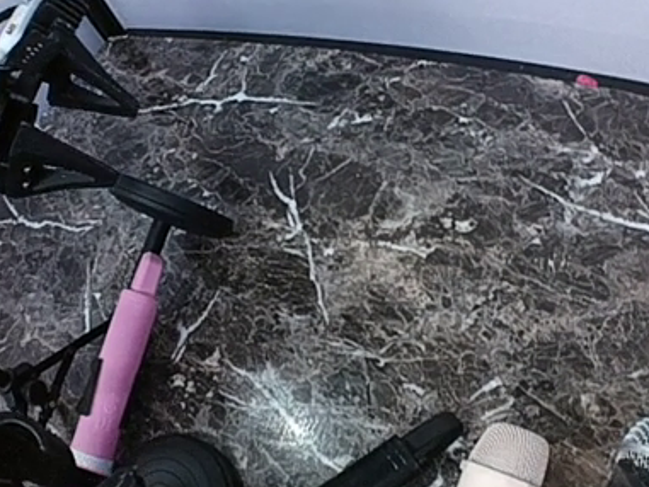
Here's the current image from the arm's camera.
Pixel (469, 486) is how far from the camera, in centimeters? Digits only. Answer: 29.7
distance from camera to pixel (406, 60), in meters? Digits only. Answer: 0.557
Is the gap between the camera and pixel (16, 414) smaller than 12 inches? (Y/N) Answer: Y
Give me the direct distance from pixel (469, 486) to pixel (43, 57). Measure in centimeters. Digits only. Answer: 34.3
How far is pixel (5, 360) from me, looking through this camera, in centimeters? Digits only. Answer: 54.1
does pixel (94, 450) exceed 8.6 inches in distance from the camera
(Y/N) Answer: Y
